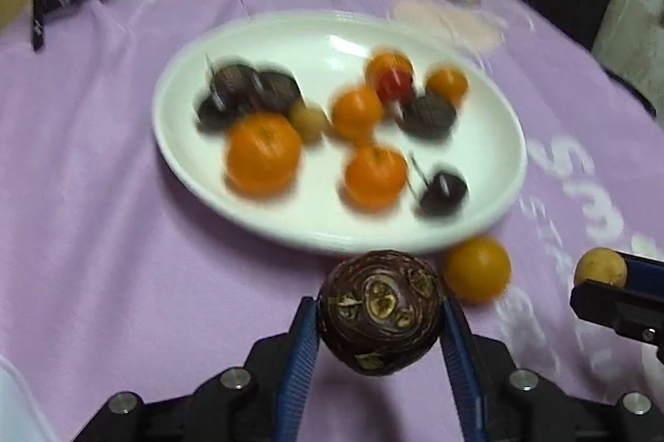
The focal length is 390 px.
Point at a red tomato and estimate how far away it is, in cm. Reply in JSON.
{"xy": [394, 84], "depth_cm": 25.5}
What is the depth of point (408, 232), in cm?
21.9
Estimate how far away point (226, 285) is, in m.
0.180
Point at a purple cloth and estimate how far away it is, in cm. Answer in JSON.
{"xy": [74, 284], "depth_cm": 15.0}
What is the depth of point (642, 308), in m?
0.121
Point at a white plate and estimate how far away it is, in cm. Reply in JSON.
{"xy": [323, 50], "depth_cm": 32.4}
